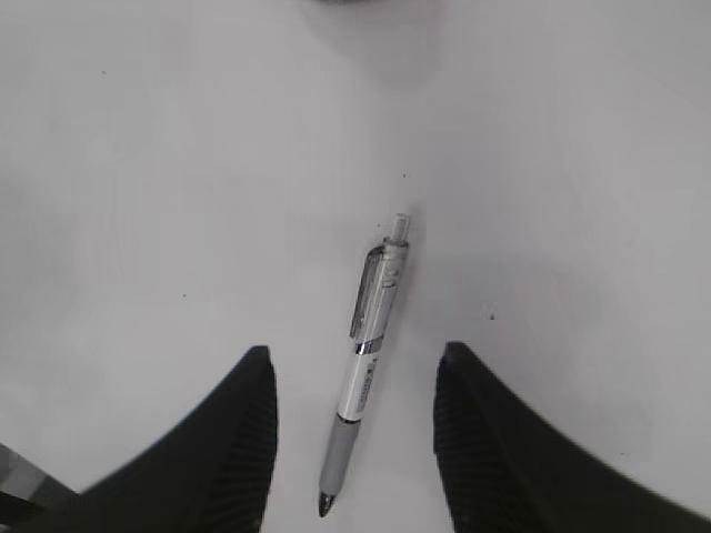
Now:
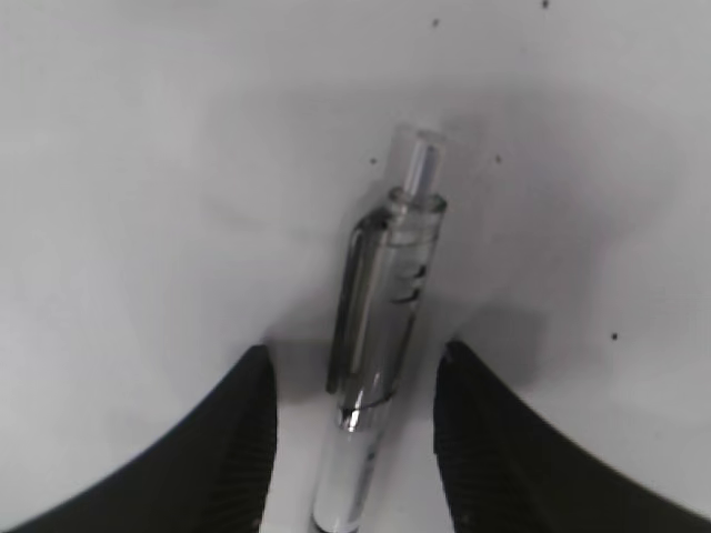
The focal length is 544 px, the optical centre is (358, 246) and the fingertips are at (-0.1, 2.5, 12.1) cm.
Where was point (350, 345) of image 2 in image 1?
[363, 309]
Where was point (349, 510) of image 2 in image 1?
[357, 403]
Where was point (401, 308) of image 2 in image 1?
[387, 290]
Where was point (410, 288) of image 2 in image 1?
[391, 280]
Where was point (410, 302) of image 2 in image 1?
[391, 287]
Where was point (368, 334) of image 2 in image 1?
[371, 302]
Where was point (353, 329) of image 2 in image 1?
[365, 301]
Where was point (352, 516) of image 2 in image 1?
[358, 409]
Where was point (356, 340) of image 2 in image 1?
[365, 307]
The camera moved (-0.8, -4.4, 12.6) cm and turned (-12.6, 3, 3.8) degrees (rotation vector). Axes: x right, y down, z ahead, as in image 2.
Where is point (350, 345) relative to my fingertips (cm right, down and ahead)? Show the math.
In image 1: (363, 309)
Lens distortion: small
Without the rotation = (363, 309) rotated by (12.6, -3, -3.8) degrees = (335, 189)
Shift in y = 189 - 345 = -156 px
Pixels from centre = 189 - 246 = -57 px
Depth = (focal length * move down - pixels from centre * move ahead) / shift = (544 * (-4.4) - (-57) * 12.6) / (-156) = (-2393.6 - (-718.2)) / (-156) = -1675.4 / (-156) = 10.7 cm
Right of the camera = (x - centre x) * depth / focal length = (350 - 358) * 10.7 / 544 = -0.2 cm
Down from the camera = (y - centre y) * depth / focal length = (345 - 246) * 10.7 / 544 = 1.9 cm
Offset = (right, down, depth) - fingertips = (-0.2, 1.9, 10.7) - (-0.1, 2.5, 12.1) = (-0.1, -0.6, -1.4) cm
Would closing now pinch that exact spot? maybe
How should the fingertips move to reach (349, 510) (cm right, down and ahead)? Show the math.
In image 1: (357, 403)
Lens distortion: small
Without the rotation = (357, 403) rotated by (12.6, -3, -3.8) degrees = (335, 280)
Shift in y = 280 - 510 = -230 px
Pixels from centre = 280 - 246 = 34 px
Depth = (focal length * move down - pixels from centre * move ahead) / shift = (544 * (-4.4) - 34 * 12.6) / (-230) = (-2393.6 - 428.4) / (-230) = -2822 / (-230) = 12.3 cm
Right of the camera = (x - centre x) * depth / focal length = (349 - 358) * 12.3 / 544 = -0.2 cm
Down from the camera = (y - centre y) * depth / focal length = (510 - 246) * 12.3 / 544 = 6.0 cm
Offset = (right, down, depth) - fingertips = (-0.2, 6.0, 12.3) - (-0.1, 2.5, 12.1) = (-0.1, 3.5, 0.2) cm
Would closing now pinch that exact spot? no
